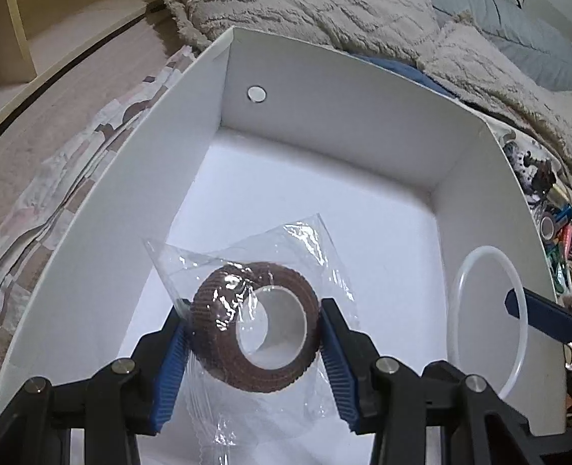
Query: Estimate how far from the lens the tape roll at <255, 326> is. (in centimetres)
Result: ~10.5 centimetres.
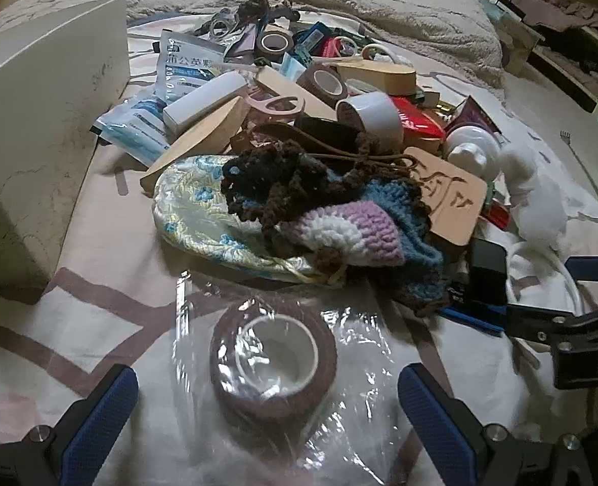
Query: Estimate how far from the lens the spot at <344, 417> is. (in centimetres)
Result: ~10.3 centimetres.
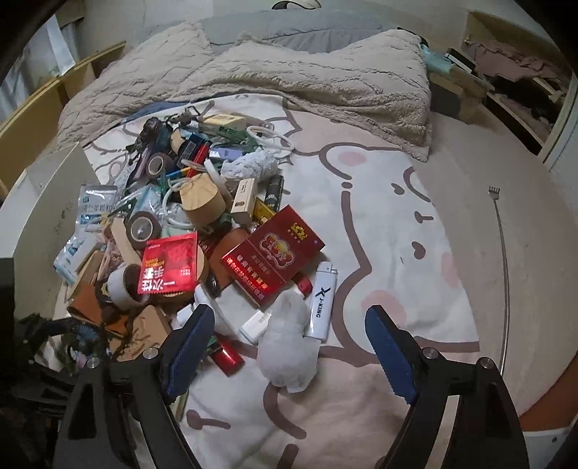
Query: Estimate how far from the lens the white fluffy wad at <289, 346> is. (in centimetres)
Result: ~14.9 centimetres.
